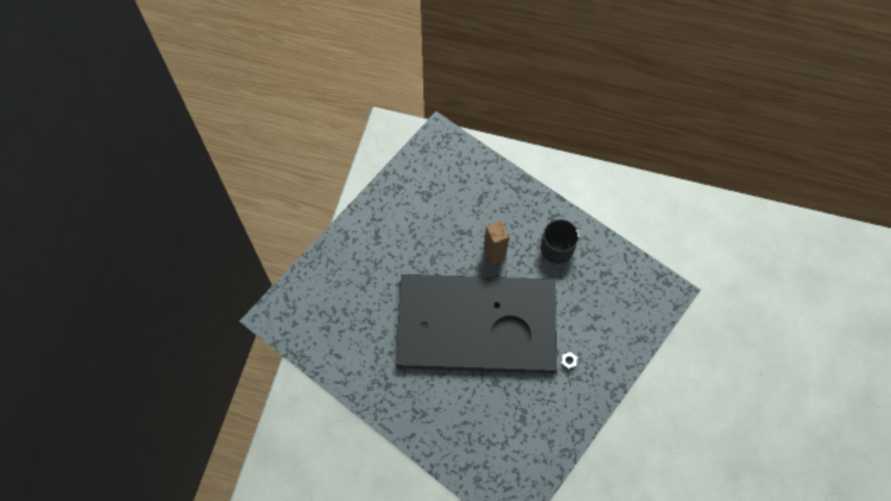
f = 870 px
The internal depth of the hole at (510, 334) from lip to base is 9 mm.
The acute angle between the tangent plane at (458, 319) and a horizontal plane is 0°.
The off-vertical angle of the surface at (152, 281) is 0°.
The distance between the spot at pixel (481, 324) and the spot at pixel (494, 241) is 98 mm.
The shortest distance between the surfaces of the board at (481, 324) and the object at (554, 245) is 25 mm.
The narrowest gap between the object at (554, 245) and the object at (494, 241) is 44 mm.
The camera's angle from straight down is 24°.
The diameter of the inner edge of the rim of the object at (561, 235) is 39 mm.
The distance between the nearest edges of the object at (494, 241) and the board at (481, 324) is 19 mm.
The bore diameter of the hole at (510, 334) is 47 mm.
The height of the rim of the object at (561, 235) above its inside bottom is 36 mm.
